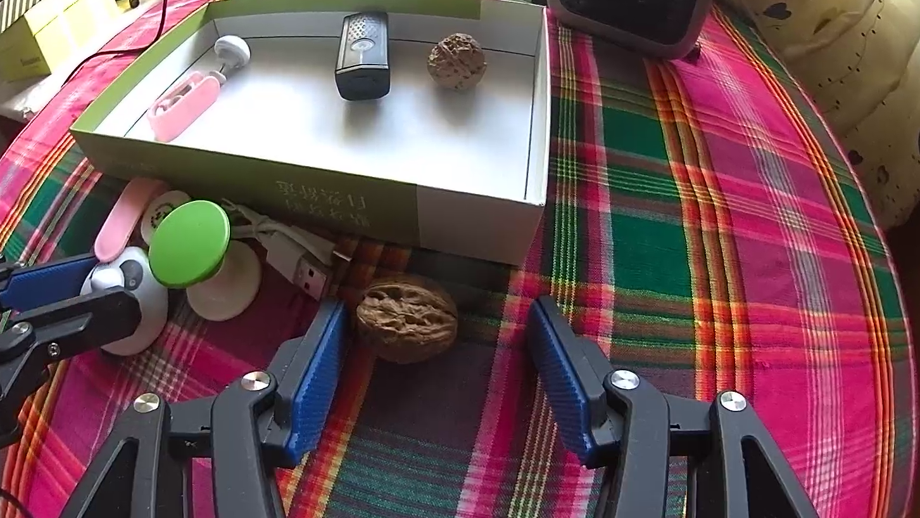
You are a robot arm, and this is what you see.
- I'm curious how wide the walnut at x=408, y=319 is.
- around 2.8 cm
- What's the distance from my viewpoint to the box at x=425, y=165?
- around 16.4 cm
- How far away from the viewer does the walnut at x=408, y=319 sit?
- around 10.2 cm
